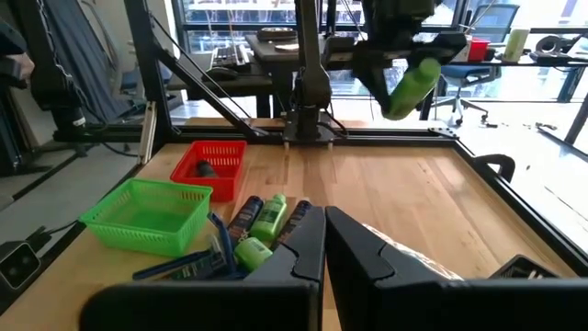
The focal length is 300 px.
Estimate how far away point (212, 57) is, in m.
1.248
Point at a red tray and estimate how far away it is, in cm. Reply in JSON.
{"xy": [223, 153], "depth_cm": 63.3}
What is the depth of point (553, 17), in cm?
307.1
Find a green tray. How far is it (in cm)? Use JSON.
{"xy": [148, 219], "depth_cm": 48.8}
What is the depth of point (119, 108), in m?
2.878
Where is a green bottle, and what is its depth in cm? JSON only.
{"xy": [417, 83], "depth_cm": 35.3}
